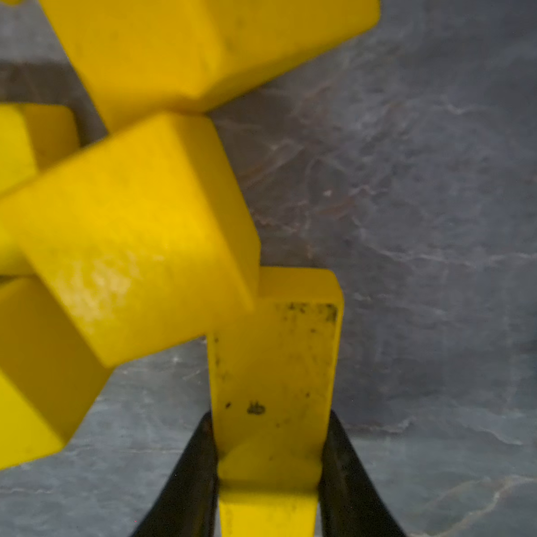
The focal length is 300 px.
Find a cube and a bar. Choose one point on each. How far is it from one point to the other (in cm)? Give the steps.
Cube: at (130, 241), depth ≈ 4.3 cm
Bar: at (274, 362), depth ≈ 7.2 cm
Offset across the image ≈ 3.3 cm
Depth offset = 7.2 - 4.3 = 2.9 cm
Distance = √(offset across the image² + depth offset²) = √(3.3² + 2.9²) = 4.4 cm
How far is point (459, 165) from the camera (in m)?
0.067
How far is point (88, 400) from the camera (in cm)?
6.7
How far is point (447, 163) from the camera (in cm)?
6.7
